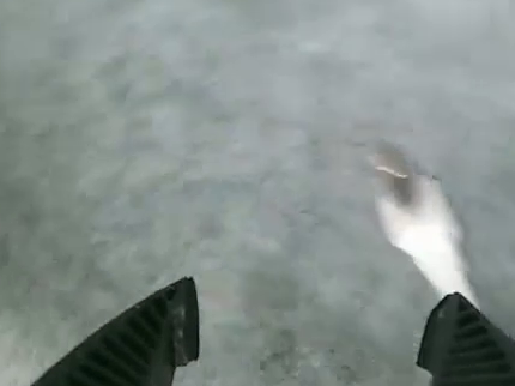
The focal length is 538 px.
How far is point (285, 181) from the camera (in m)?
0.150
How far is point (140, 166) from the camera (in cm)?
15.1
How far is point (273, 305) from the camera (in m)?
0.169
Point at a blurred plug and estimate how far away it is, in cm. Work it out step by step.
Location: (422, 228)
Edges: (390, 244), (454, 213)
Apparent size = √((454 - 390)² + (244 - 213)²) = 71 px
Real size ≈ 1.9 cm
Distance = focal length · real size / apparent size = 538 · 1.9 / 71 = 14.4 cm
